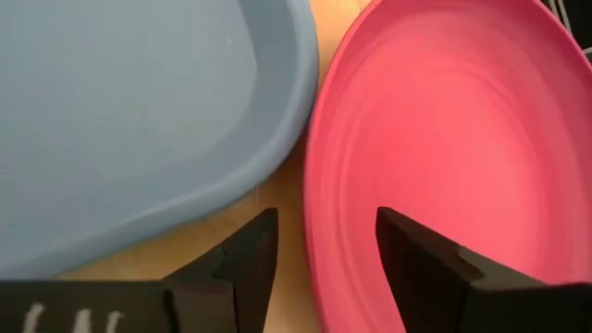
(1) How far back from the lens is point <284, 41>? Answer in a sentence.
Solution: The camera sees point <284, 41> at a depth of 4.4 in.
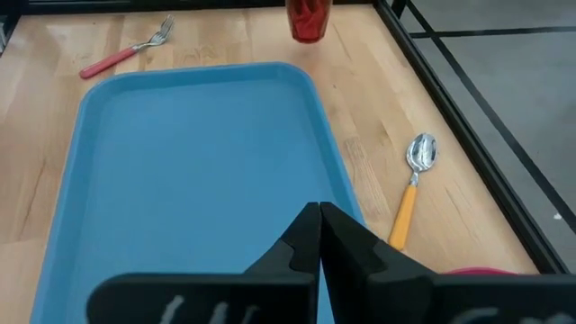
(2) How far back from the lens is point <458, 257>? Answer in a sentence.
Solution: The camera sees point <458, 257> at a depth of 13.9 in.
